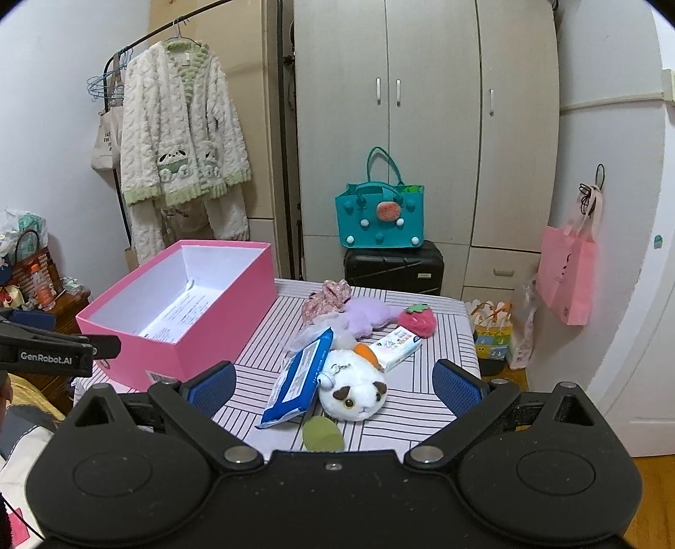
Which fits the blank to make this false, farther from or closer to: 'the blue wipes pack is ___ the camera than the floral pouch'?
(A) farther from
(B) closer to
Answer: A
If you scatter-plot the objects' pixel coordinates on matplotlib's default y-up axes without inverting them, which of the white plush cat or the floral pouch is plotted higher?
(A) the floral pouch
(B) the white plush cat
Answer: B
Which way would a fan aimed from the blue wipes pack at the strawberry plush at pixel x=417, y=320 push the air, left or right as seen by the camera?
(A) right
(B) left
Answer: A
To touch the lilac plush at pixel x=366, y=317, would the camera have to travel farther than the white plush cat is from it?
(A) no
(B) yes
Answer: B
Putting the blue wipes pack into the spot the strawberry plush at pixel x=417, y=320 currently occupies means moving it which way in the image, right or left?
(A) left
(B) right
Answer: B
